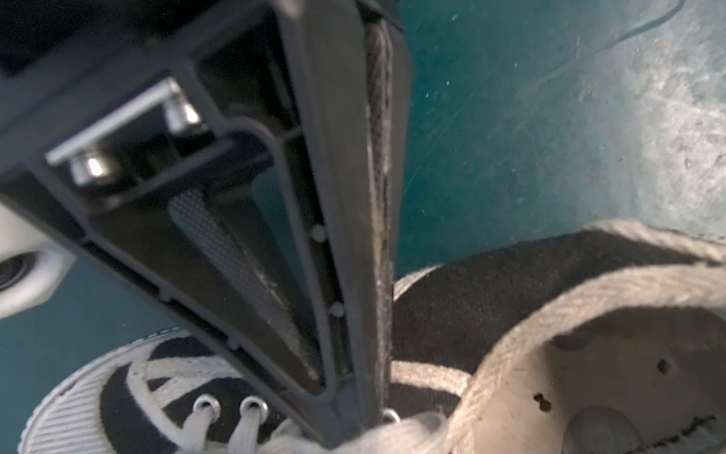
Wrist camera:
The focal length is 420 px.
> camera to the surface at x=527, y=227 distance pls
I'd say 14.4 cm.
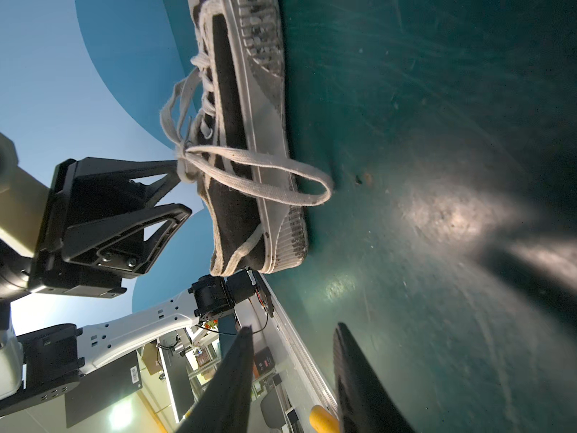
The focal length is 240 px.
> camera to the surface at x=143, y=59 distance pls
I'd say 60.7 cm.
